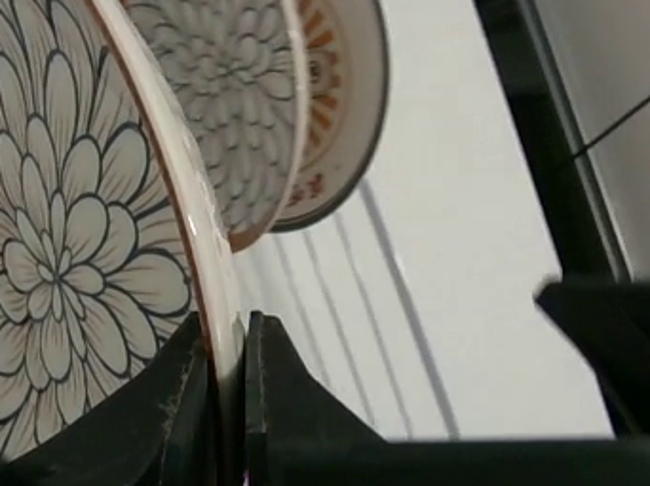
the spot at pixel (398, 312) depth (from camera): 60cm
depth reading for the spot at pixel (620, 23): 89cm
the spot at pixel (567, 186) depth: 96cm
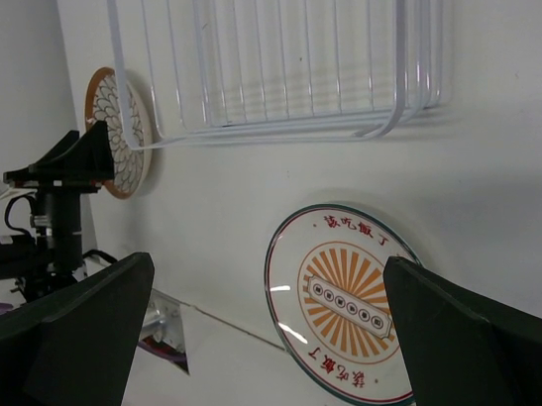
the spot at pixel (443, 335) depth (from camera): 10cm
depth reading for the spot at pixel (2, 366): 7cm
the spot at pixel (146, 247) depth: 68cm
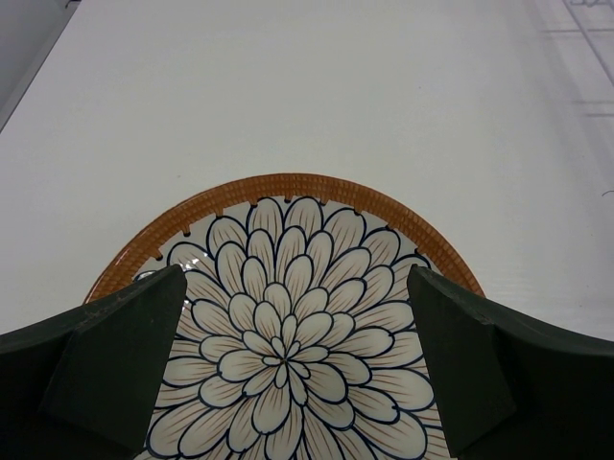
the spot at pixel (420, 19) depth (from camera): 36cm
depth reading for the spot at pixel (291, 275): 22cm
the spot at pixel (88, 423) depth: 8cm
